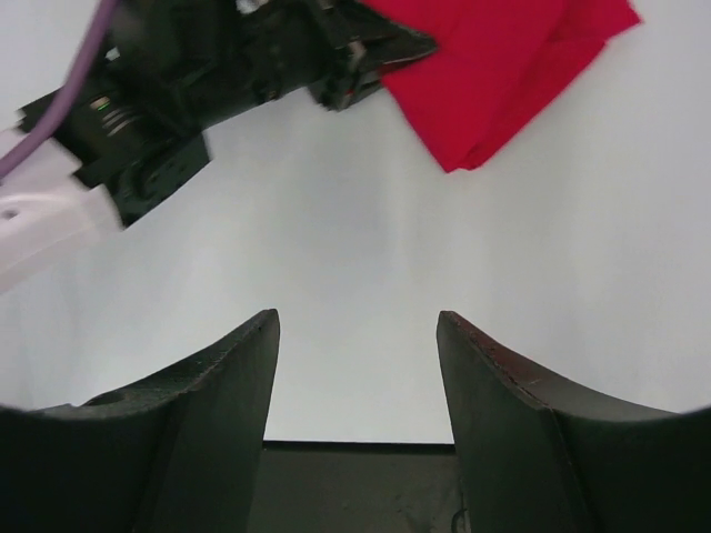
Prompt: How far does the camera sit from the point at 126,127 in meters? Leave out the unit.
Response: 0.254

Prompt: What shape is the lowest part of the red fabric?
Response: A blunt, rounded corner

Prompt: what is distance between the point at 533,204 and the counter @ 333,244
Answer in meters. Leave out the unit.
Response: 0.190

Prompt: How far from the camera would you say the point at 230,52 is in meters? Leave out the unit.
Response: 0.277

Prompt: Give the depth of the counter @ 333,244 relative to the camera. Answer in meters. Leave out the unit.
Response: 0.429

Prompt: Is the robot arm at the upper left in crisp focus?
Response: No, the arm looks somewhat blurry.

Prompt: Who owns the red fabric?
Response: Can't tell from the photo

